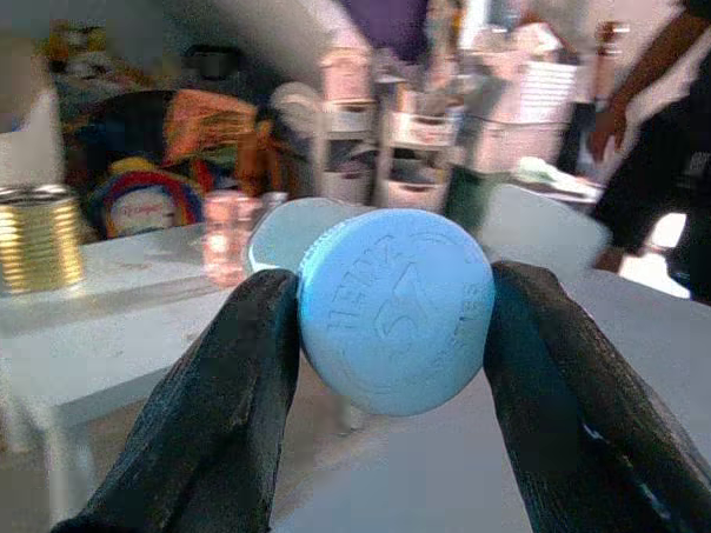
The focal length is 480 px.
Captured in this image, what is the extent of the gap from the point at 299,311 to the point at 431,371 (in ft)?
0.091

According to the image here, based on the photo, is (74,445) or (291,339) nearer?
(291,339)

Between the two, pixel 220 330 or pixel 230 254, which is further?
pixel 230 254

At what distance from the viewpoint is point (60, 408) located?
24.97 inches

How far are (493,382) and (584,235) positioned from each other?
0.993 meters

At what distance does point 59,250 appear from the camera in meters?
0.869

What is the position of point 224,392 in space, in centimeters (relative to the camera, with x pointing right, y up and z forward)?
(-1.7, -1.6, 6.2)

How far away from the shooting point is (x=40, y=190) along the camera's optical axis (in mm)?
882

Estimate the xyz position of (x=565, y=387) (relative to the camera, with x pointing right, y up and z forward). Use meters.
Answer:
(0.028, -0.016, 0.064)

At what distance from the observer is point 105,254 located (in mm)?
999

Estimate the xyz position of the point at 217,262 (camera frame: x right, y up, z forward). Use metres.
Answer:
(-0.270, 0.007, 0.920)

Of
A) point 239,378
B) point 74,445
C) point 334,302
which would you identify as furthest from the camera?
point 74,445

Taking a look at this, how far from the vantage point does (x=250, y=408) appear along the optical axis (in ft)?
0.204

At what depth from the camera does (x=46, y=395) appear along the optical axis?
25.29 inches

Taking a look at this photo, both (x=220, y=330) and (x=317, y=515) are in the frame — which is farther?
(x=317, y=515)

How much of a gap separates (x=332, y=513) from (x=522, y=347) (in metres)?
0.203

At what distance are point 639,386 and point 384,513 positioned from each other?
21.4 centimetres

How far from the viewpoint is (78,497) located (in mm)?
708

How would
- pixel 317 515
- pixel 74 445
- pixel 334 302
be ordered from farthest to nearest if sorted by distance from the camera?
pixel 74 445
pixel 317 515
pixel 334 302

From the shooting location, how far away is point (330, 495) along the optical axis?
9.94 inches

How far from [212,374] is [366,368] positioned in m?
0.033

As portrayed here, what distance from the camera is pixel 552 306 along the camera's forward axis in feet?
0.259

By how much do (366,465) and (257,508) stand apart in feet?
0.722
